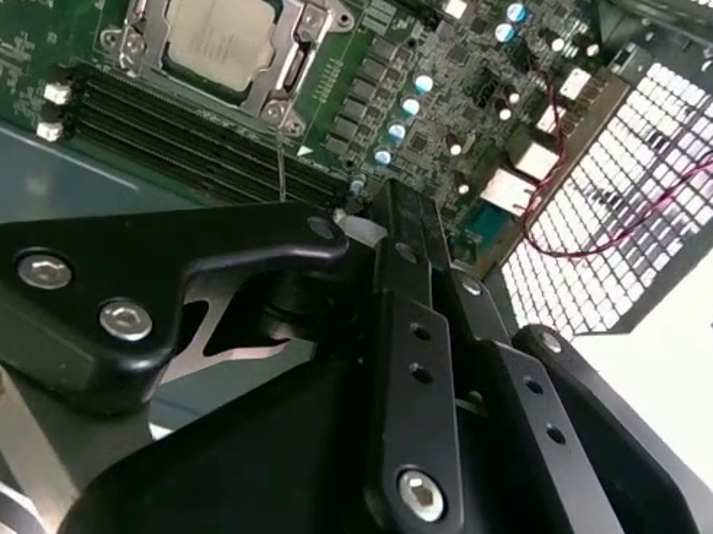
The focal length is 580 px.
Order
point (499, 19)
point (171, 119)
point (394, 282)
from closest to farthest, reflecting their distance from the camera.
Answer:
1. point (394, 282)
2. point (499, 19)
3. point (171, 119)

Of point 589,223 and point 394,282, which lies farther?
point 589,223

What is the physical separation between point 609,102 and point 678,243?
0.104 m

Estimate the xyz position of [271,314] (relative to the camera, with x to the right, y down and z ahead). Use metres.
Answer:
(-0.016, 0.009, 0.110)

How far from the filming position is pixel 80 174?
0.285 m

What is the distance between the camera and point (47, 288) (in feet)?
0.234

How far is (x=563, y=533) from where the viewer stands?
6.6 cm

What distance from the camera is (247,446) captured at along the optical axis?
68 millimetres

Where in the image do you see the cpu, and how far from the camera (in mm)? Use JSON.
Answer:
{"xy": [221, 28], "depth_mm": 251}

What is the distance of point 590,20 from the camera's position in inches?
9.83

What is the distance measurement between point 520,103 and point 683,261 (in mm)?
140

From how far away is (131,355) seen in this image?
0.069 metres

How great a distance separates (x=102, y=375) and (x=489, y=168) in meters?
0.238

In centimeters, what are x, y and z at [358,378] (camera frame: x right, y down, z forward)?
(0.0, 1.7, 8.6)

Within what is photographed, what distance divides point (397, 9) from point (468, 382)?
0.661 ft

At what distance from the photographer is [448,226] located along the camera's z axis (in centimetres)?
31.0

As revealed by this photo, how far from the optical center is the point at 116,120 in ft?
0.926

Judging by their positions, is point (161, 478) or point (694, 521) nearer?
point (161, 478)
